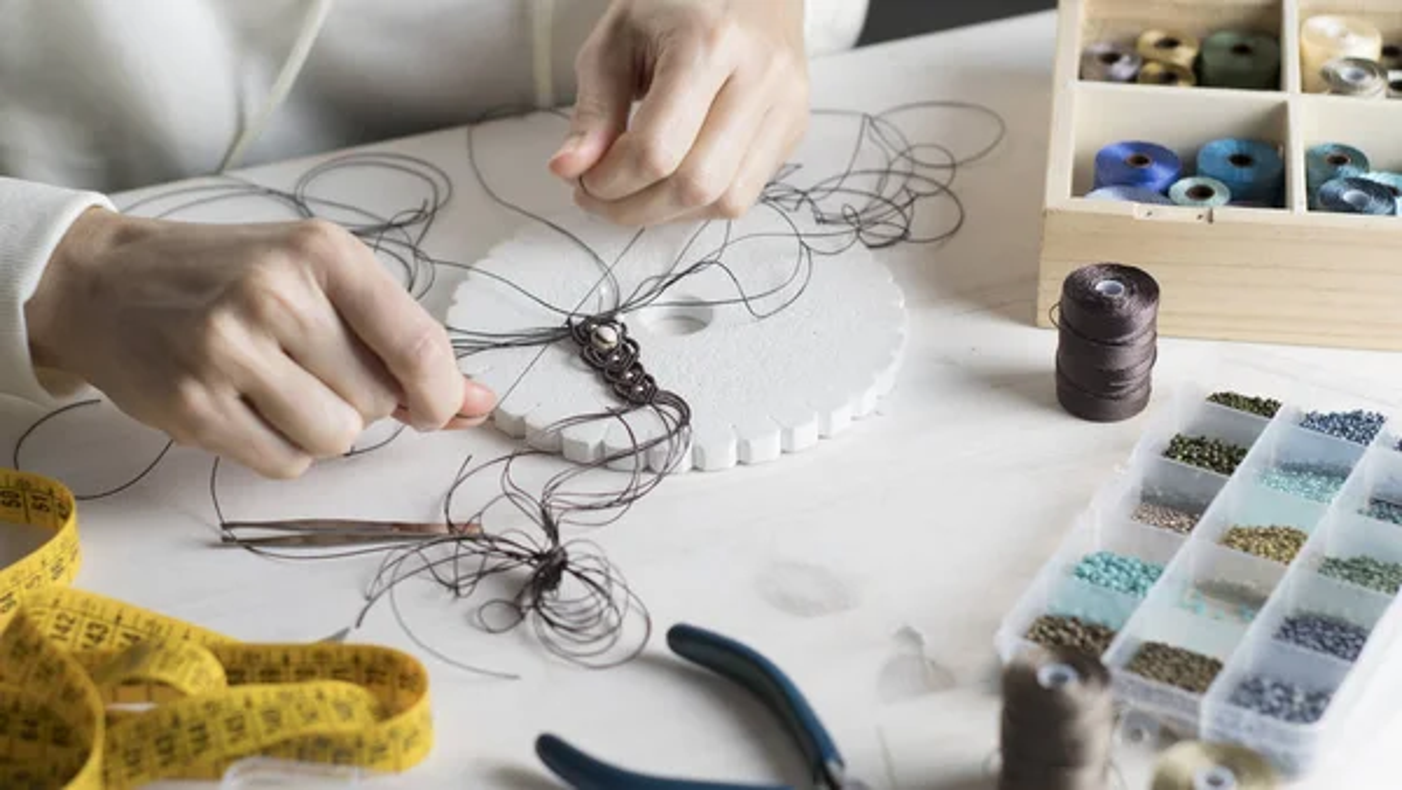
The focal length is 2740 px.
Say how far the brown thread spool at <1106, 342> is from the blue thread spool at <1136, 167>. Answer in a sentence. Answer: It's about 4.7 inches.
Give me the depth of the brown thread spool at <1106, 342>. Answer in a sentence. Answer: I'd say 34.0 inches.
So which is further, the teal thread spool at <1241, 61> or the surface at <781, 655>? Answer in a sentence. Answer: I think the teal thread spool at <1241, 61>.
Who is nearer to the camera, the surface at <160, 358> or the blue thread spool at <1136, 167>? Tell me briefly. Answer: Going with the surface at <160, 358>.
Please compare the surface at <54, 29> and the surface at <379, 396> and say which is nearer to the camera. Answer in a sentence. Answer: The surface at <379, 396> is the nearer one.
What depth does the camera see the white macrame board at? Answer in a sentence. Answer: It's about 35.6 inches away.
